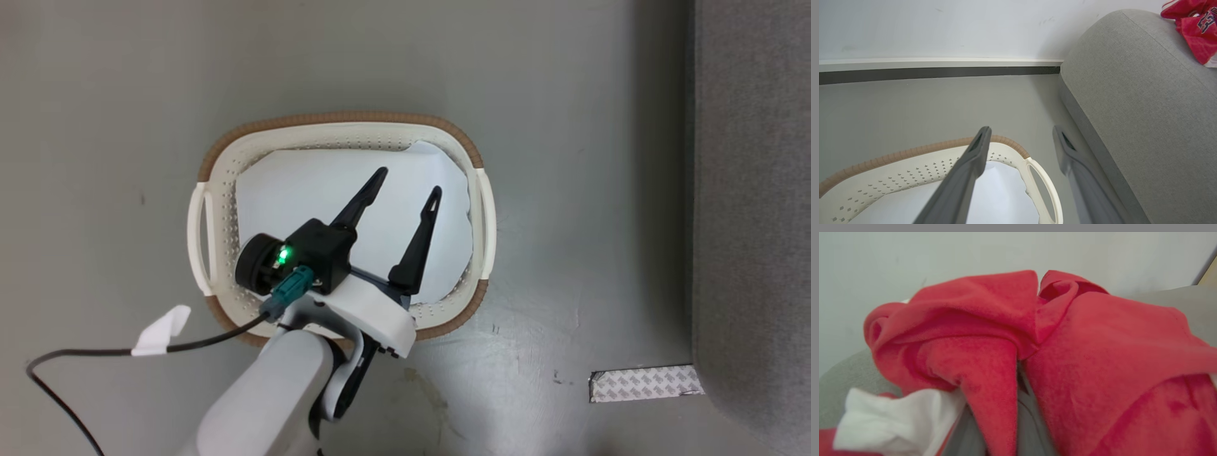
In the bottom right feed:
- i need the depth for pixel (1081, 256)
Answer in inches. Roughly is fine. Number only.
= 16
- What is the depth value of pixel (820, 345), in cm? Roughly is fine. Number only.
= 27
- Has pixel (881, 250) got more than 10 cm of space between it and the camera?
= Yes
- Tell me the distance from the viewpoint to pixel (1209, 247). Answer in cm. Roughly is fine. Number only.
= 61
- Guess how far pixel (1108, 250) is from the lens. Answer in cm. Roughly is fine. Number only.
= 44
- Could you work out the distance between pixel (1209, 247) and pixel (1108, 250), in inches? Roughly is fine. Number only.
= 17
